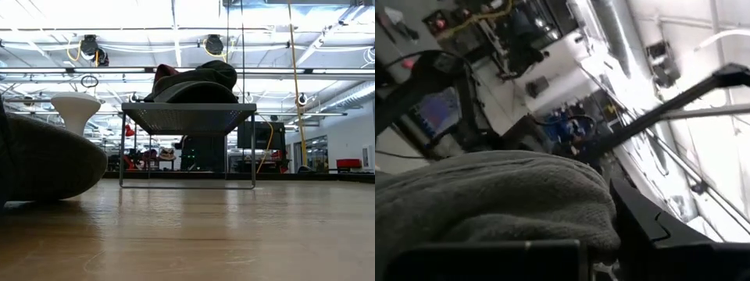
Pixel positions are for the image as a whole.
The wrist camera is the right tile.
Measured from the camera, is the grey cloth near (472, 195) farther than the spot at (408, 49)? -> no
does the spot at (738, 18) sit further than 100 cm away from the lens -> yes
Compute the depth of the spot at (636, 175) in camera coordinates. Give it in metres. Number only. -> 5.127
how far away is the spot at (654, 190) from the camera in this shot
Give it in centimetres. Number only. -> 503.5
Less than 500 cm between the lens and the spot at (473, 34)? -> yes
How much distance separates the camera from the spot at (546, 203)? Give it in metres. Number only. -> 0.083
